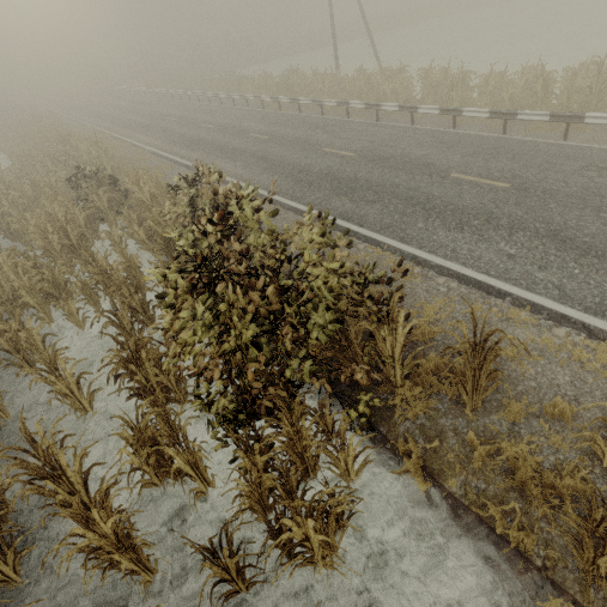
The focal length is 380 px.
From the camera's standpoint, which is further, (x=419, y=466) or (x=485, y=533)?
(x=419, y=466)

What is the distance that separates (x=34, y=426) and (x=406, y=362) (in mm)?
7246

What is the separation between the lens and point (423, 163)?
1211 cm

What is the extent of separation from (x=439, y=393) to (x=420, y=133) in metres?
11.9

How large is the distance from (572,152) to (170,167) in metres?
16.1

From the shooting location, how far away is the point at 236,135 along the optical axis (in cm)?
1927

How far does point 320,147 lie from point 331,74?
960cm

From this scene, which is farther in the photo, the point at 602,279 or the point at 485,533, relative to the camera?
the point at 602,279

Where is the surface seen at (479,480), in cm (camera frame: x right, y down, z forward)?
(229, 228, 516)

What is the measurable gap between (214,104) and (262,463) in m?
29.1

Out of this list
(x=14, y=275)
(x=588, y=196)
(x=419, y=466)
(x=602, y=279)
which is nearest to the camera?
(x=419, y=466)

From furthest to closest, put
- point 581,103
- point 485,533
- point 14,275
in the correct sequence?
point 581,103 → point 14,275 → point 485,533

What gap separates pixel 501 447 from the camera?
5343 mm

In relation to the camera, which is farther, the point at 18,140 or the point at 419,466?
the point at 18,140

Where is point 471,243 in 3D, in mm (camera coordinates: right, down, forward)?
(3776, -1368, 8503)

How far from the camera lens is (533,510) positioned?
14.9ft

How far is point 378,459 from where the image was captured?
5.92 m

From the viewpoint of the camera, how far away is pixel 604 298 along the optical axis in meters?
6.61

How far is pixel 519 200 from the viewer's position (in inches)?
367

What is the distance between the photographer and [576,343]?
6.27 m

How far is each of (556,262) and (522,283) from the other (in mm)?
889

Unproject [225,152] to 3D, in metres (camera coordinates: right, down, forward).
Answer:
(-3.64, -7.12, 17.51)
